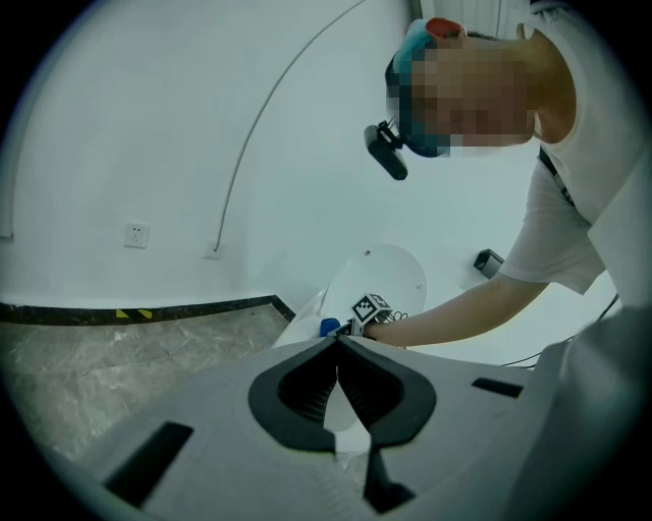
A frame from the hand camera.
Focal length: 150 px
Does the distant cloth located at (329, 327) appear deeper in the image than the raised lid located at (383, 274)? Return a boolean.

False

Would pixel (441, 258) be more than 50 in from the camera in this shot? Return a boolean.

False

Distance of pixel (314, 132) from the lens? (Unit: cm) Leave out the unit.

65.8

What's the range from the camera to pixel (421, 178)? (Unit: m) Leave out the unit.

0.795

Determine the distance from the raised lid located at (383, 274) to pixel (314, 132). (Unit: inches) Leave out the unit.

30.6

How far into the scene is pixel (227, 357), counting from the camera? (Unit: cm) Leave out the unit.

58.3

